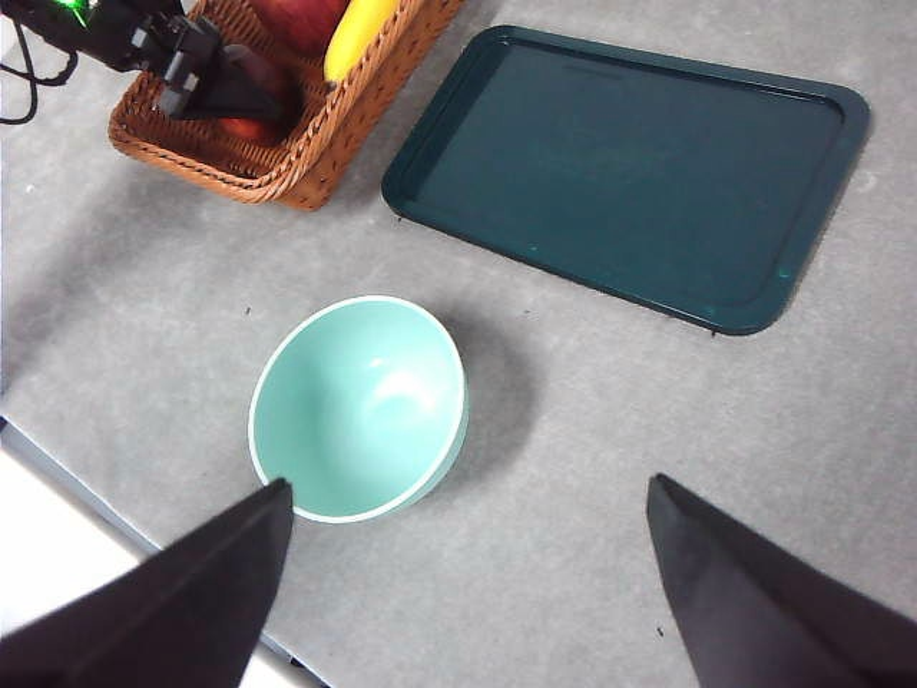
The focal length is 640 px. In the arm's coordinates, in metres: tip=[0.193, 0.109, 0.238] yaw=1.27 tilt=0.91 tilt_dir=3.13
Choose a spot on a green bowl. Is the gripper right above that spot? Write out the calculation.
Green bowl: pixel (358, 414)
Spot straight below the gripper: (624, 610)
Gap right in the picture ≈ -0.139 m
Gap up in the picture ≈ 0.106 m
Picture right, in the arm's axes = (cos(yaw), sin(yaw)) = (cos(1.27), sin(1.27)) = (0.296, 0.955)
Picture up, in the arm's axes = (-sin(yaw), cos(yaw)) = (-0.955, 0.296)
Move = gap right × picture right + gap up × picture up = -0.139 × (0.296, 0.955) + 0.106 × (-0.955, 0.296) = (-0.142, -0.101) m
New position = tip + move = (0.193, 0.109) + (-0.142, -0.101) = (0.051, 0.008) m
Distance to move = √((-0.142)² + (-0.101)²) = 0.174 m
Lined up (within 0.02 m)? 0.174 ≥ 0.02, so no
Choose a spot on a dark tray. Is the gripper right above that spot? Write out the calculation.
Dark tray: pixel (666, 182)
Spot straight below the gripper: (624, 610)
Gap right in the picture ≈ 0.050 m
Gap up in the picture ≈ 0.232 m
Picture right, in the arm's axes = (cos(yaw), sin(yaw)) = (cos(1.27), sin(1.27)) = (0.296, 0.955)
Picture up, in the arm's axes = (-sin(yaw), cos(yaw)) = (-0.955, 0.296)
Move = gap right × picture right + gap up × picture up = 0.050 × (0.296, 0.955) + 0.232 × (-0.955, 0.296) = (-0.207, 0.116) m
New position = tip + move = (0.193, 0.109) + (-0.207, 0.116) = (-0.014, 0.225) m
Distance to move = √((-0.207)² + 0.116²) = 0.237 m
Lined up (within 0.02 m)? 0.237 ≥ 0.02, so no
